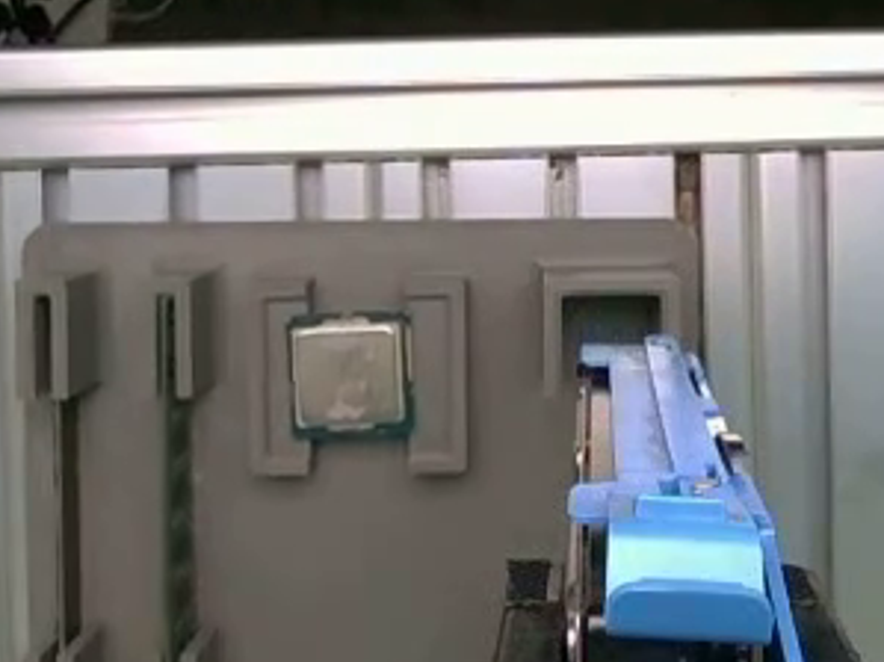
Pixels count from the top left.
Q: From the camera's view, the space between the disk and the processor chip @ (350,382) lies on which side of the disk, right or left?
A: Left
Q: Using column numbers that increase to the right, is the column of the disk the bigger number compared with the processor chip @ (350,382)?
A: Yes
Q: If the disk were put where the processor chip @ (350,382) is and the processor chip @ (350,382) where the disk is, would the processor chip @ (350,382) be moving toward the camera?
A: Yes
